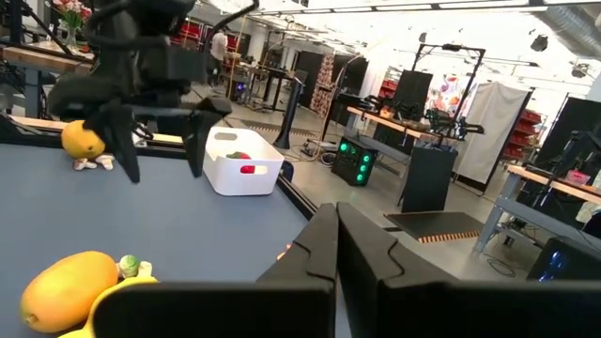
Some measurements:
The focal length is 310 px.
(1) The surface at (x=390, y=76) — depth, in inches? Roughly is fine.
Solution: Looks like 199 inches.
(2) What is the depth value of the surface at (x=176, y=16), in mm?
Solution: That's 317 millimeters.
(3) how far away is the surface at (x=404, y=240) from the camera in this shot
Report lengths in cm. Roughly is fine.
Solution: The camera is 268 centimeters from the surface at (x=404, y=240).
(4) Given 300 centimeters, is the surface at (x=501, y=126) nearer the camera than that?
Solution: no
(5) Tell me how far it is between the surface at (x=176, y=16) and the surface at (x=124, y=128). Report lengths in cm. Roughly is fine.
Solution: roughly 13 centimeters
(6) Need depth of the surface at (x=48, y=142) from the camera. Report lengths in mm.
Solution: It's roughly 588 millimeters from the lens.
